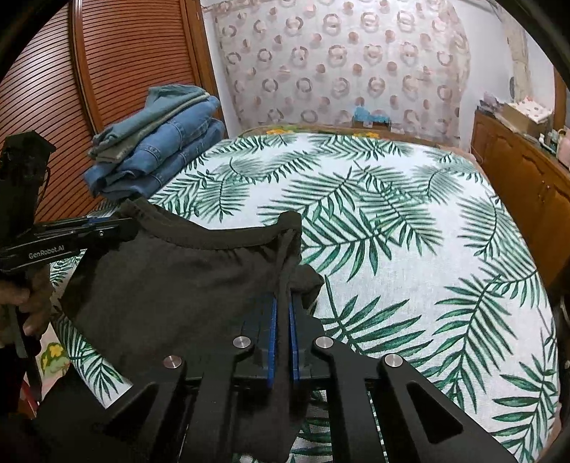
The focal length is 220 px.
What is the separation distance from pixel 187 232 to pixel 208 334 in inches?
3.86

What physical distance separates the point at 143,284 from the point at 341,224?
172 millimetres

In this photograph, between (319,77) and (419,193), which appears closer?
(419,193)

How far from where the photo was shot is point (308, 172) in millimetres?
288

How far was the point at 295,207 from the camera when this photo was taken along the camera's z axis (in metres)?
0.23

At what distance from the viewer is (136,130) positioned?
27.5 cm

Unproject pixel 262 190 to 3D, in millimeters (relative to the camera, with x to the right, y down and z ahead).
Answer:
(-26, -47, 262)

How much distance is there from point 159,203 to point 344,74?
73.90 inches

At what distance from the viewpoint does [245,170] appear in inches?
12.14

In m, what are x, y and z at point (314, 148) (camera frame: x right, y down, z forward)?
(0.048, -0.134, 0.353)

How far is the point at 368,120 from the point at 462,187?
1623mm

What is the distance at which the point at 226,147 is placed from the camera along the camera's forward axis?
0.40 m

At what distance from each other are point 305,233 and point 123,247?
16.6 centimetres

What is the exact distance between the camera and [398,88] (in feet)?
4.68

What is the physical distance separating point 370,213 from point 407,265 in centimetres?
7.0

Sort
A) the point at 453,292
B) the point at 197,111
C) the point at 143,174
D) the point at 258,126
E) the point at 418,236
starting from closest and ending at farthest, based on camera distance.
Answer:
the point at 453,292 → the point at 418,236 → the point at 143,174 → the point at 197,111 → the point at 258,126

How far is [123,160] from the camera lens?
27.4 centimetres

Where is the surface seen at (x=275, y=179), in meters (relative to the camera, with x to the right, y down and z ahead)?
(-0.011, -0.064, 0.280)

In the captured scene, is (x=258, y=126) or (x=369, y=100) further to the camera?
(x=258, y=126)

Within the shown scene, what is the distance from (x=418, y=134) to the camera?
1580mm

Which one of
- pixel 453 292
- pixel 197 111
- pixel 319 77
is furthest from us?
pixel 319 77

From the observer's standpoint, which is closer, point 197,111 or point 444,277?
point 444,277

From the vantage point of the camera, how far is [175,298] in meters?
0.14
